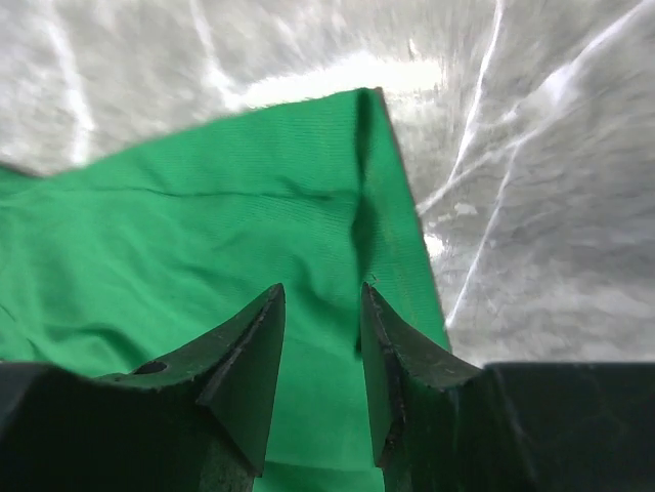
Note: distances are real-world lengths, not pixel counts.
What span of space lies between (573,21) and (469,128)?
0.155 feet

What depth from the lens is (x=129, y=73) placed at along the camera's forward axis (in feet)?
0.74

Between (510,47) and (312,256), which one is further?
(312,256)

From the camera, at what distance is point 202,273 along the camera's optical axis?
0.25 metres

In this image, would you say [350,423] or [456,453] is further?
[350,423]

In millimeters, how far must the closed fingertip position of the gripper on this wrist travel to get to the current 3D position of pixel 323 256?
61

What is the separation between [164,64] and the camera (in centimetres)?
21.3

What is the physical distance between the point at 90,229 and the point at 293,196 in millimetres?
172

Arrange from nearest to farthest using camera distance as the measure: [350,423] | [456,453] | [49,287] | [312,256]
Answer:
1. [456,453]
2. [312,256]
3. [350,423]
4. [49,287]

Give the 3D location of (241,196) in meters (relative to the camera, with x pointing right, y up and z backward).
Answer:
(-0.051, 0.025, -0.216)

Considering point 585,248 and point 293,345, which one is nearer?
point 585,248

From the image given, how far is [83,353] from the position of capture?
12.77 inches

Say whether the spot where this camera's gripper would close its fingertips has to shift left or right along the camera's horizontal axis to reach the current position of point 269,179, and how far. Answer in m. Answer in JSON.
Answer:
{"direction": "left", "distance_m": 0.028}

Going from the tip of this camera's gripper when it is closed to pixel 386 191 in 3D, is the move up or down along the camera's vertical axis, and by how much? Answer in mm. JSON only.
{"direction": "up", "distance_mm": 42}

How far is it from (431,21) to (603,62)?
0.06m

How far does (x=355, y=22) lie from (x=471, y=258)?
0.366 feet

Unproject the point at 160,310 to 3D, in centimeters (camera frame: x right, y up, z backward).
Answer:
(-12.3, -4.6, -28.1)

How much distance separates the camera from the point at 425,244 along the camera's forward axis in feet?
0.61

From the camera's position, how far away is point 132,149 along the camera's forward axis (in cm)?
24.1

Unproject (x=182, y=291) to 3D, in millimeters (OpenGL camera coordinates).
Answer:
(-100, -31, -263)

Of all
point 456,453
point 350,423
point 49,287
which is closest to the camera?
point 456,453

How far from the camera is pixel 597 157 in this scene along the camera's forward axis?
0.14m

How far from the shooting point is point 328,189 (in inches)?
7.59

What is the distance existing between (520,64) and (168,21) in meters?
0.17

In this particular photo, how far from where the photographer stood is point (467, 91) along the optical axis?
15.6cm

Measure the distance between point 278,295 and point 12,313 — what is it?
0.38m

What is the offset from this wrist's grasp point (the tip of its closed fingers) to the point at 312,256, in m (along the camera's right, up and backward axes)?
(-0.007, 0.012, -0.063)
